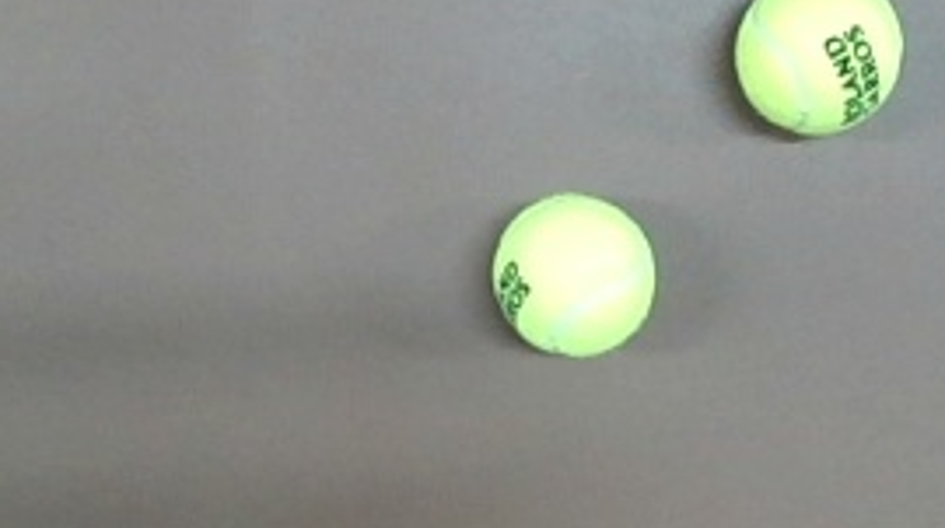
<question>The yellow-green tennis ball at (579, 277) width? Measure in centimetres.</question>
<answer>6.5</answer>
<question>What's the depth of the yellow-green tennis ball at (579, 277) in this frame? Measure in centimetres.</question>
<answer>55.0</answer>
